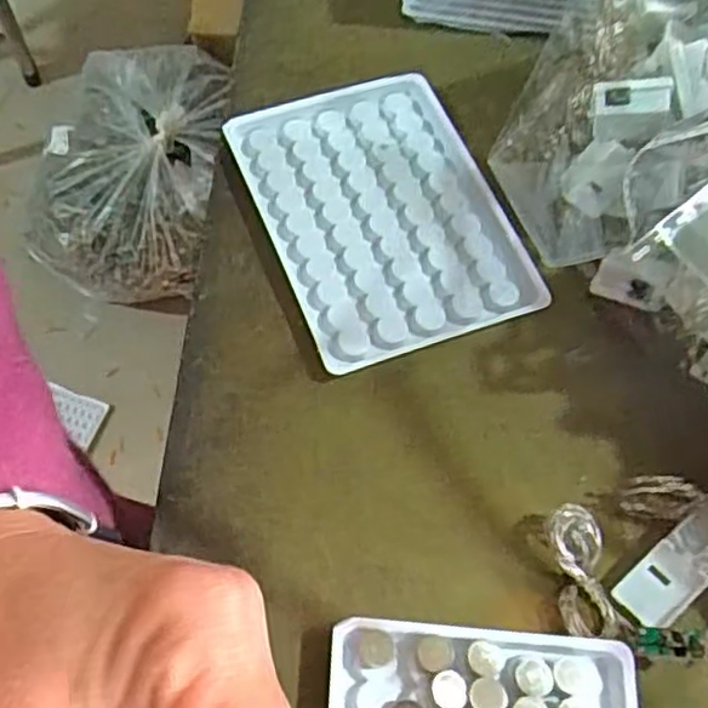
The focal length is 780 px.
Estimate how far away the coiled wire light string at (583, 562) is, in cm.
26.1
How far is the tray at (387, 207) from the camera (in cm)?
32.1
